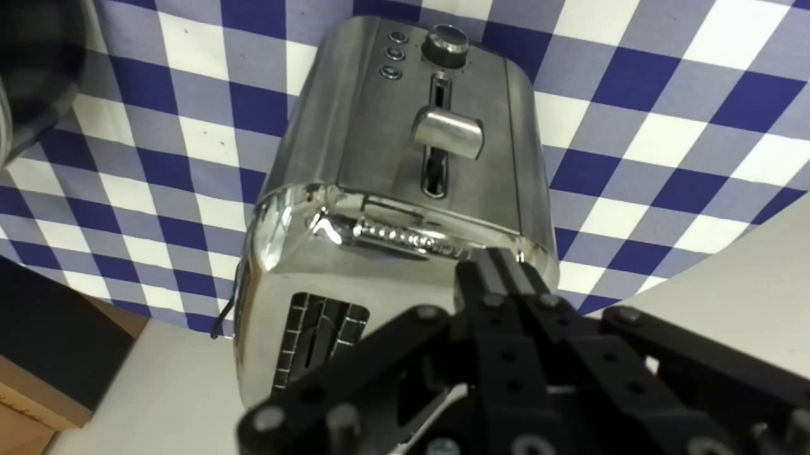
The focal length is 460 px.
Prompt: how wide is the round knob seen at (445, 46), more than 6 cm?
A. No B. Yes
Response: A. No

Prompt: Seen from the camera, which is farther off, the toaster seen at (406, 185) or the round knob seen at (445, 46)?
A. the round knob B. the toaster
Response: A. the round knob

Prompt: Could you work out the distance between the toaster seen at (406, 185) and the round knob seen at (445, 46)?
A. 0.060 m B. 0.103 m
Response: B. 0.103 m

